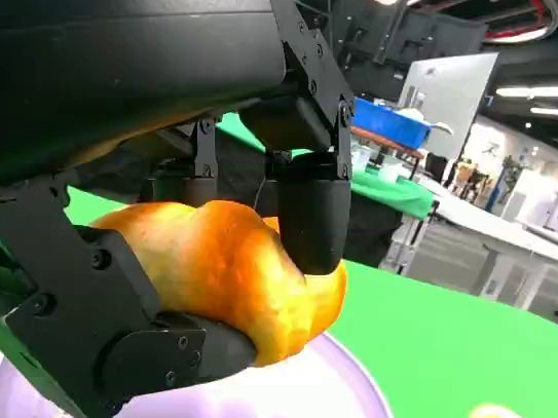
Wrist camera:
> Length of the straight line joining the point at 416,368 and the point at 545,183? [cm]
658.7 centimeters
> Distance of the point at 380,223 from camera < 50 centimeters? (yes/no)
no
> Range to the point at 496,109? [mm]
5618 millimeters
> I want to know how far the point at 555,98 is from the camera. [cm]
547.2 centimeters
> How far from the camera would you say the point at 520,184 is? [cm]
581.9 centimeters
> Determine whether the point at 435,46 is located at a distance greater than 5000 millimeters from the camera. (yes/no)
no
